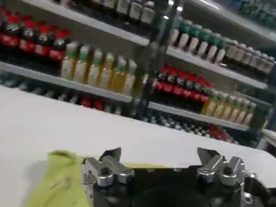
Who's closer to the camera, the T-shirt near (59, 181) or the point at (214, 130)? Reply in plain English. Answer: The T-shirt near (59, 181), by the look of it.
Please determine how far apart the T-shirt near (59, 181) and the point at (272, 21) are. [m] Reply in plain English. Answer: Close to 1.66 meters.
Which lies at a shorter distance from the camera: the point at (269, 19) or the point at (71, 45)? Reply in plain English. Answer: Should be the point at (71, 45).
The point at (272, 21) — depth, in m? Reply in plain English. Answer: I'd estimate 1.30 meters.
